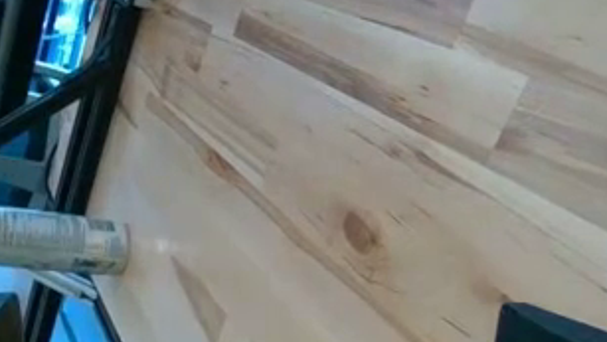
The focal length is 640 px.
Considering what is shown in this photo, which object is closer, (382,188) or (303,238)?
(382,188)

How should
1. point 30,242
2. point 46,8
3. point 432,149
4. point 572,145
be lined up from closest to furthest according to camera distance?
point 572,145 < point 432,149 < point 30,242 < point 46,8

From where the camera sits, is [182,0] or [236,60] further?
[182,0]

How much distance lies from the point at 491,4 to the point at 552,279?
0.14m

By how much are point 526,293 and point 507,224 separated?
0.03m

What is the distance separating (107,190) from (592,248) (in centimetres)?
56.5

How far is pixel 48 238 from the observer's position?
60.0cm

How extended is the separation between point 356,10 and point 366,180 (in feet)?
0.36

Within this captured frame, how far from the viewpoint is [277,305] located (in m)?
0.42

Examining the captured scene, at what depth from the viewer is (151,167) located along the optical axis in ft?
2.06

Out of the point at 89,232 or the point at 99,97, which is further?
the point at 99,97

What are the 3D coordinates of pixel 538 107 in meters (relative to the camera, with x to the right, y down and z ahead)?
(0.101, -0.027, 0.298)

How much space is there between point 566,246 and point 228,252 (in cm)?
26.6

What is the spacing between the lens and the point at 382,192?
14.31 inches

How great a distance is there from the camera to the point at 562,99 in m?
0.29

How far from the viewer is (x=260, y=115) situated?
47.8 cm

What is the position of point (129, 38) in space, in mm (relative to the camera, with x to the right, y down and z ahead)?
(-198, -150, 716)

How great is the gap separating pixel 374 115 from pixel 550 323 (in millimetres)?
284

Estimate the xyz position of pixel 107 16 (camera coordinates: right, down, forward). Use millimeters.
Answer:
(-232, -182, 745)

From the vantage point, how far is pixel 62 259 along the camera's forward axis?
60.9 cm

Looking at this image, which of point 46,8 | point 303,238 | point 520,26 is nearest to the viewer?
point 520,26

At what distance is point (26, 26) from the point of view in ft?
3.42

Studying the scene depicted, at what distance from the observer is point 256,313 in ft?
1.45
